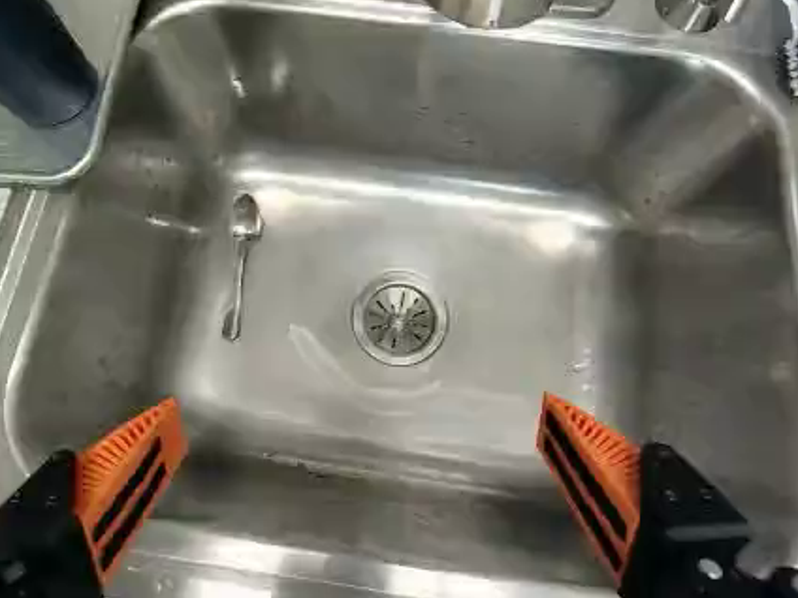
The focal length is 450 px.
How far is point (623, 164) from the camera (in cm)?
47.8
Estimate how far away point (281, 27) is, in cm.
39.3
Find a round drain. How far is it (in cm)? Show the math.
Pixel: (399, 324)
Opposite edges: (365, 289), (430, 354)
Span in pixels = sqrt((430 - 365)^2 + (354 - 289)^2) = 92 px
Physical span: about 10.9 cm
Depth = focal length * physical span / span in pixels = 450 * 10.9 / 92 = 53.3 cm
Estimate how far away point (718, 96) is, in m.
0.372
